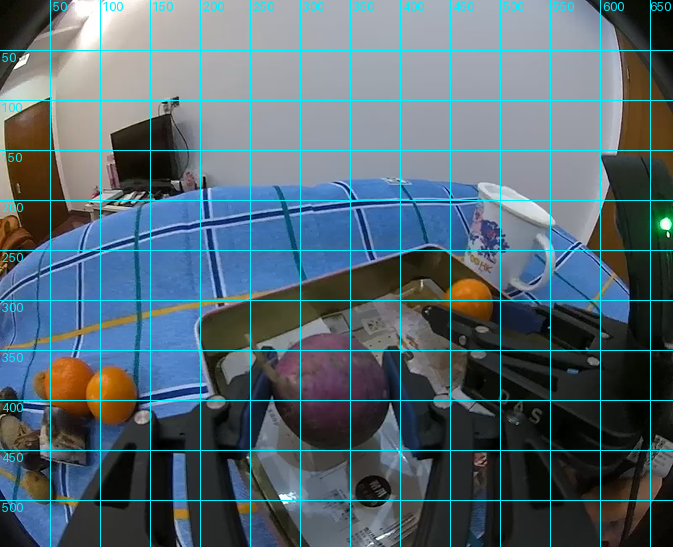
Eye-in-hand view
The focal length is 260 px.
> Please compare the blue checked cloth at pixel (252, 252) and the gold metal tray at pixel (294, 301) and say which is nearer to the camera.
The gold metal tray sits closer.
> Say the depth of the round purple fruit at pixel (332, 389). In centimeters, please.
Looks like 8.4cm.
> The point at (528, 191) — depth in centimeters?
The point at (528, 191) sits about 86.5cm away.
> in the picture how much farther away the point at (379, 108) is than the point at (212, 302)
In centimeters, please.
70.7cm, approximately.
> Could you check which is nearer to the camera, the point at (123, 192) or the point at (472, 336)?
The point at (472, 336), it seems.
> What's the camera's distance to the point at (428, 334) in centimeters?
The point at (428, 334) sits about 19.0cm away.
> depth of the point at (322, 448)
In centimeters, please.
About 9.1cm.
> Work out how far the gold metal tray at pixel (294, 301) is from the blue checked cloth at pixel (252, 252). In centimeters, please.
That's roughly 9.0cm.
